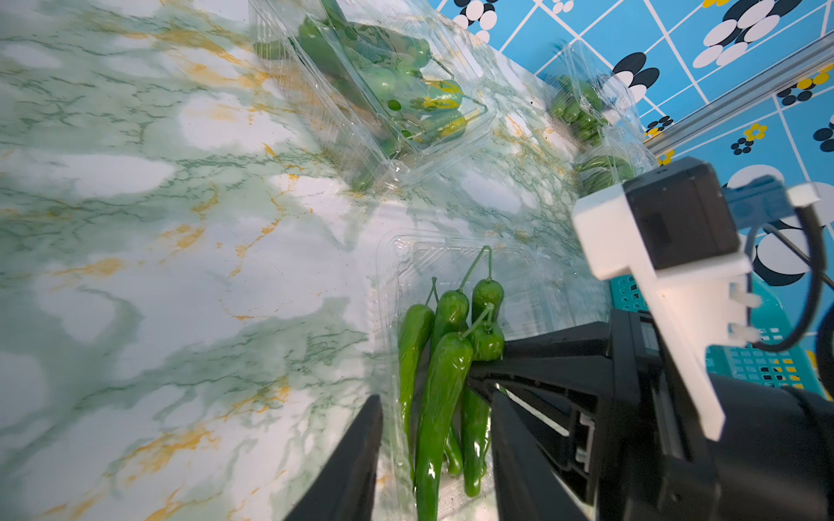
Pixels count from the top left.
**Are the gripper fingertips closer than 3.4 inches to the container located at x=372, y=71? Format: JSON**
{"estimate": false}

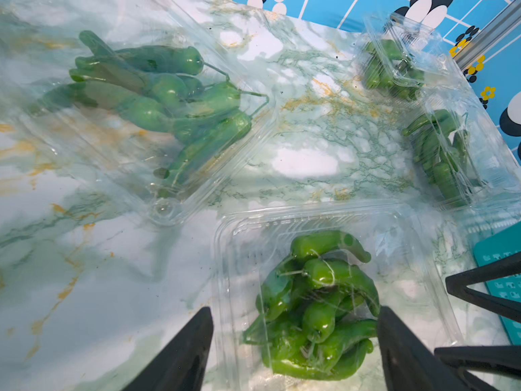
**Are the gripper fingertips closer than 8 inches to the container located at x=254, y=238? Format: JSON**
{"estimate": true}

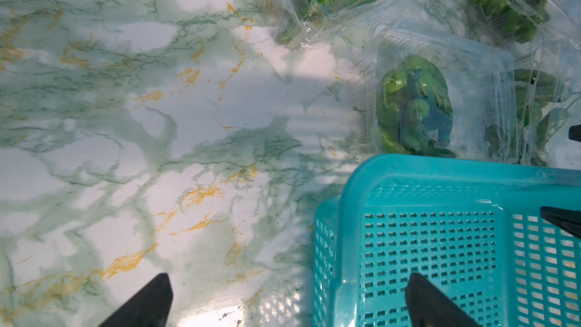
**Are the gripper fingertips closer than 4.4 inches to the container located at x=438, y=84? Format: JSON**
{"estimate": false}

